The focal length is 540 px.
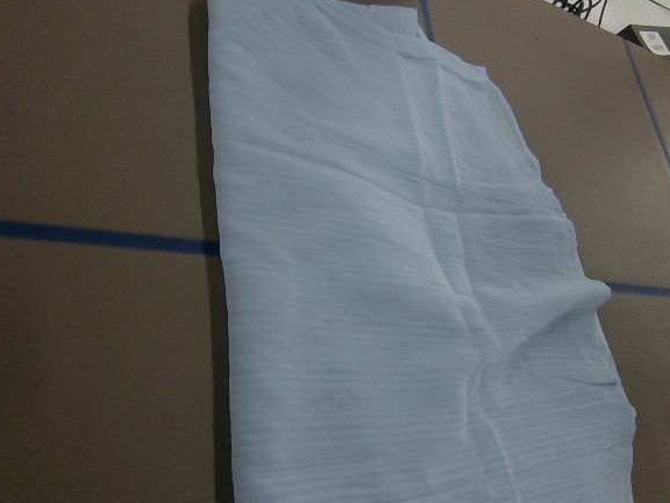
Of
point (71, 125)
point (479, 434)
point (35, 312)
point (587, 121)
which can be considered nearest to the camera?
point (35, 312)

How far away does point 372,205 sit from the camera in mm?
407

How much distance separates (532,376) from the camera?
437 mm

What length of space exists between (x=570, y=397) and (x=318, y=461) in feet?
0.808

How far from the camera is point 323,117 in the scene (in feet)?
1.403

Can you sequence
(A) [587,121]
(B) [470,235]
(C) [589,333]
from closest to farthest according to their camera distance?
(B) [470,235]
(C) [589,333]
(A) [587,121]

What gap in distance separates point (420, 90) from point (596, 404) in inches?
12.48

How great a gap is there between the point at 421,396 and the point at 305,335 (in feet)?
0.308

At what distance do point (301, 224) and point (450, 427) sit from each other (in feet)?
0.566

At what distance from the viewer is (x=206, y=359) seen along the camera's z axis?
31.0cm

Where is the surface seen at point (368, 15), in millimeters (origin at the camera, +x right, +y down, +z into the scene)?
(31, -219, 504)

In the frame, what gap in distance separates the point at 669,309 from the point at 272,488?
0.494 metres

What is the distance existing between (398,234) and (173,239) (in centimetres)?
16.7

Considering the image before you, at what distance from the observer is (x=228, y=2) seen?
1.346 ft

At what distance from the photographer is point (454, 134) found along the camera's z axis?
50.4cm

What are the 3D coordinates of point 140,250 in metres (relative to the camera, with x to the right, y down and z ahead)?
(-0.113, 0.000, 0.312)

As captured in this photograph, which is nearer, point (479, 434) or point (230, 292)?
point (230, 292)

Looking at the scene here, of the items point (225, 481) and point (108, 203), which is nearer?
point (225, 481)

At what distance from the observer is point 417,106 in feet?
1.612

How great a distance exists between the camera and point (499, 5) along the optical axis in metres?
0.639

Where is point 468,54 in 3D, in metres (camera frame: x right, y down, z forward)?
(0.139, -0.206, 0.568)

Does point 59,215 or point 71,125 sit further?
point 71,125

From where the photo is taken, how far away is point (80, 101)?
32.6cm
